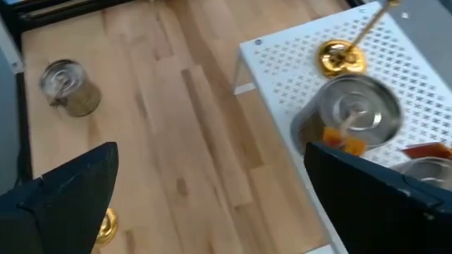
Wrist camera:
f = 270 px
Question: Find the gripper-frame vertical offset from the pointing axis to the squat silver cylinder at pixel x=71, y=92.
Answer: Down by 0.083 m

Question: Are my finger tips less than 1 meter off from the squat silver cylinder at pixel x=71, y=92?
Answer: Yes

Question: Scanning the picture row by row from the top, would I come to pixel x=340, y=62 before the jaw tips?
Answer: Yes

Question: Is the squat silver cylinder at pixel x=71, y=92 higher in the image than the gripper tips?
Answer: Yes

